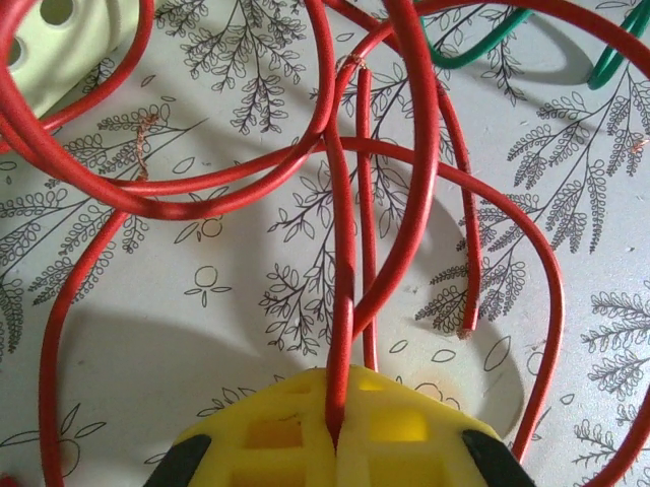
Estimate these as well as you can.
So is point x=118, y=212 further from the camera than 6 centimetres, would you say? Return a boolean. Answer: True
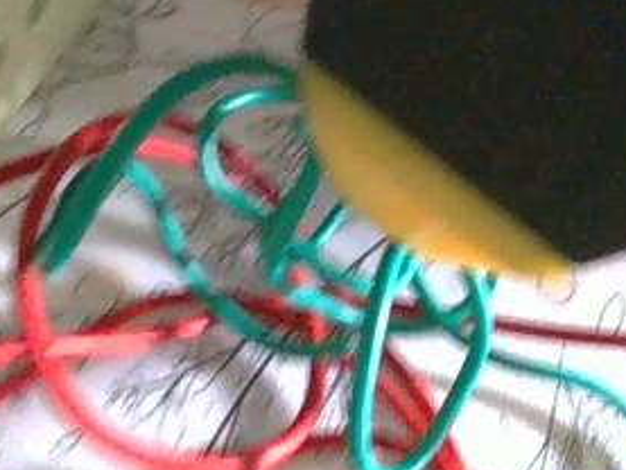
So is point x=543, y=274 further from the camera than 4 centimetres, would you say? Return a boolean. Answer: True
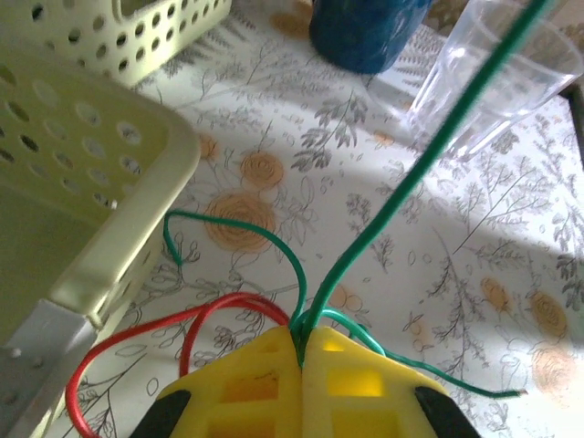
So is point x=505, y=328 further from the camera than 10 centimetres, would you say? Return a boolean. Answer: True
